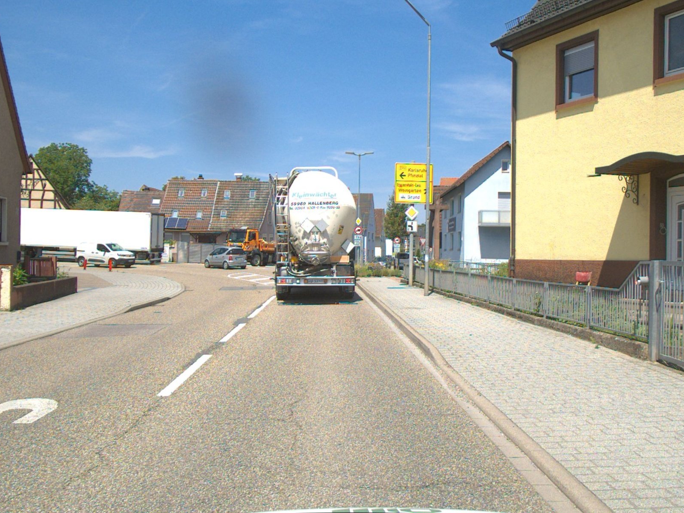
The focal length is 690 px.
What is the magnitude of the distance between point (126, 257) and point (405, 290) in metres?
30.5

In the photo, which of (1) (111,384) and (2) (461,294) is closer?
(1) (111,384)

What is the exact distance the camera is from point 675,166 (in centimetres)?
1425

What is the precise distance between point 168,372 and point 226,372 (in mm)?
750

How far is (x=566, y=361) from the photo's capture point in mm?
9015

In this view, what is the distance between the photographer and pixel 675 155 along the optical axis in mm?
14291

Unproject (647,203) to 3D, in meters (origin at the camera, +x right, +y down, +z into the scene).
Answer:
(6.63, -1.10, 14.92)

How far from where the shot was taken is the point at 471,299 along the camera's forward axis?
18355 mm

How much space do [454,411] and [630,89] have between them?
11274 millimetres

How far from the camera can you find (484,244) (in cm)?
4790

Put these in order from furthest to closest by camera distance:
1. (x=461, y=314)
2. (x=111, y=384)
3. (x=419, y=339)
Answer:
1. (x=461, y=314)
2. (x=419, y=339)
3. (x=111, y=384)

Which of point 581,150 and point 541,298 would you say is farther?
point 581,150

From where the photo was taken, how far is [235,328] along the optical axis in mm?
14010

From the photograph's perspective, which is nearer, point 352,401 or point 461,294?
point 352,401

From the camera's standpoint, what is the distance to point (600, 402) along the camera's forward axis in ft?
22.0

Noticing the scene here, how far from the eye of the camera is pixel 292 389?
7.77m

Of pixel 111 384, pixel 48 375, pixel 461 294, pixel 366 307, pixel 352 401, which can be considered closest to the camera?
pixel 352 401

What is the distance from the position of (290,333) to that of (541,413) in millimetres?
7368

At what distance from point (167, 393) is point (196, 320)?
26.7 feet

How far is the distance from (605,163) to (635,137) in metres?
0.81

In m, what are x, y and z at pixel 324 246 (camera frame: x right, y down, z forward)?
(-0.48, -0.29, 19.51)

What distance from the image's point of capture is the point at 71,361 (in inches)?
387

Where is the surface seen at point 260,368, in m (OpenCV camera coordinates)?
(-1.09, 1.44, 9.32)
